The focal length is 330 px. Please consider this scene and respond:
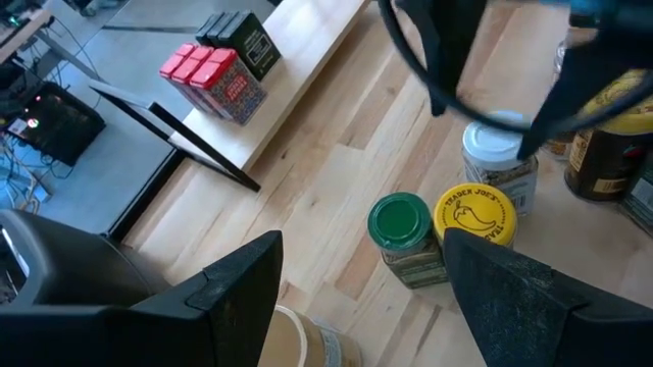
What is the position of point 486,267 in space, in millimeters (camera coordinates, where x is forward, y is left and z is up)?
(80, -38, -20)

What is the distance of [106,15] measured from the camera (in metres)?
4.00

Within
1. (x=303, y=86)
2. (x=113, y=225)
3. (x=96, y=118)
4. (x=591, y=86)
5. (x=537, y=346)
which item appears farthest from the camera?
(x=96, y=118)

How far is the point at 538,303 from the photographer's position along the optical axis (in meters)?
0.06

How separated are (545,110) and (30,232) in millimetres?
448

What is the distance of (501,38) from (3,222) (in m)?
0.62

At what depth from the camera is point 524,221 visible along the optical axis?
0.30 meters

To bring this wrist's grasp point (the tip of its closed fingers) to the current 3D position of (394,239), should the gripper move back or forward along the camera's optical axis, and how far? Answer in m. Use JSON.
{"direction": "forward", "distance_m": 0.115}

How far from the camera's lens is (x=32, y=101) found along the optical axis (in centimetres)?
246.0

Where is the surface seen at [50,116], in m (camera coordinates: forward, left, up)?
(2.551, 2.176, 0.544)

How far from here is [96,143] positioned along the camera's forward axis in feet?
8.97

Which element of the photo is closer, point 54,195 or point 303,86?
point 303,86

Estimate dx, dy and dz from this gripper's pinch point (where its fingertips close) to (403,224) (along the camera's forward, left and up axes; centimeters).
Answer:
(11.7, -4.1, -0.7)

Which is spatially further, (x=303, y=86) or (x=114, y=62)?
(x=114, y=62)

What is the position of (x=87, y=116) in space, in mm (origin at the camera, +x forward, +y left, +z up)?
(2728, 2018, 581)

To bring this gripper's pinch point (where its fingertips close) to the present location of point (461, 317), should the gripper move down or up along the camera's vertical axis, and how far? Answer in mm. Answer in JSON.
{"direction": "down", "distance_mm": 93}

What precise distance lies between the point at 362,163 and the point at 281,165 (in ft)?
0.40

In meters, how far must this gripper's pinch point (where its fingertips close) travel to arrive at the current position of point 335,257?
0.26

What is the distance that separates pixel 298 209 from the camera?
1.355 ft

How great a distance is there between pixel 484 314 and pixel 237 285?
6.0 centimetres

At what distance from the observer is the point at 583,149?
244mm

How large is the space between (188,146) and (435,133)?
0.36 m

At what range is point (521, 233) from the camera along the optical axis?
29.2 centimetres

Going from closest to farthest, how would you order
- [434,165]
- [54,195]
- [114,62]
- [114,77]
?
[434,165]
[54,195]
[114,77]
[114,62]

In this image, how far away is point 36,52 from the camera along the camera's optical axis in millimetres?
2559

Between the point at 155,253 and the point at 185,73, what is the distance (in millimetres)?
261
